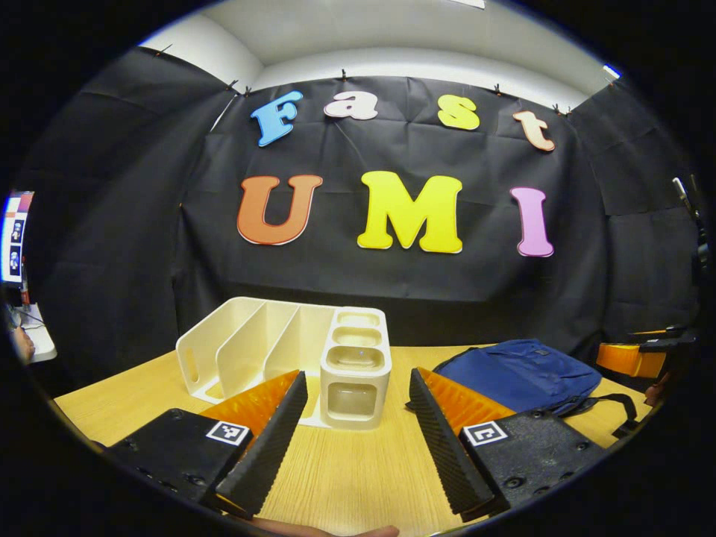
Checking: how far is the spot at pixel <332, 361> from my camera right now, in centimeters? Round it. Around 30 centimeters
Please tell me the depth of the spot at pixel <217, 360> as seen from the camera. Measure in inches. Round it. Around 11 inches
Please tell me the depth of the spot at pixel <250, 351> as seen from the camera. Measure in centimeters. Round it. Around 39 centimeters
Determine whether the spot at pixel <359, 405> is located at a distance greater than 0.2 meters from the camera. Yes
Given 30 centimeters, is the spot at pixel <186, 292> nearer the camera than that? No
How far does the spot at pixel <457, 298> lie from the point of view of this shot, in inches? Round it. Around 28 inches
